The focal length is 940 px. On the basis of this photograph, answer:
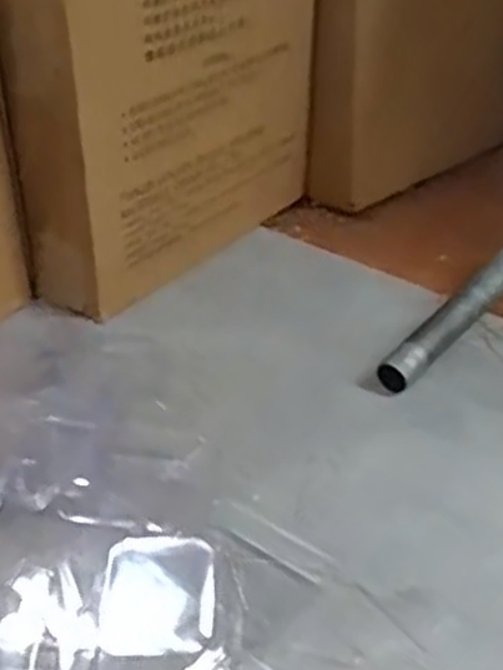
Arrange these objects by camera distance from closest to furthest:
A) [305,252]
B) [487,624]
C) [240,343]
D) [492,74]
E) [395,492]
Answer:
1. [487,624]
2. [395,492]
3. [240,343]
4. [305,252]
5. [492,74]

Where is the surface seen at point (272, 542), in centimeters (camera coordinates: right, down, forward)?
(1.1, 11.2, 50.6)

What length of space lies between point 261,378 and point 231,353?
1.42 inches

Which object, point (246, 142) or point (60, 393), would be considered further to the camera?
point (246, 142)

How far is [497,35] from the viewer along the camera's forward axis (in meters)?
0.93

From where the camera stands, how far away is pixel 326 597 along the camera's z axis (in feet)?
1.58

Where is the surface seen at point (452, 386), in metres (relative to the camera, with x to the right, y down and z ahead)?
(0.135, 0.035, 0.643)

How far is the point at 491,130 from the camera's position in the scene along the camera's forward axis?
39.36 inches

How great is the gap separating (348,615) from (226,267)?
371mm

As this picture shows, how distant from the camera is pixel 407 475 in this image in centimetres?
56.6

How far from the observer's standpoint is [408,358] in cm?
63.1

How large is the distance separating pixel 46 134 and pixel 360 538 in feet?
1.13

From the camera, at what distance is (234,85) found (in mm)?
746

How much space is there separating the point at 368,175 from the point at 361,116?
0.220 feet

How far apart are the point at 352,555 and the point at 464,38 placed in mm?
571

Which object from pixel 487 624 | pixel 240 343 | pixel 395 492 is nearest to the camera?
pixel 487 624

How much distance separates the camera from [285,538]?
1.677ft

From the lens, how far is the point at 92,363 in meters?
0.63

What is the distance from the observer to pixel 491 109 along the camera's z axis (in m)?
0.98

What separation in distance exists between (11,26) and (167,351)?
0.803ft

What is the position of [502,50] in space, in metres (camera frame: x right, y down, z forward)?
(0.248, -0.282, 0.947)

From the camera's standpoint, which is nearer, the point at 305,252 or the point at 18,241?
the point at 18,241
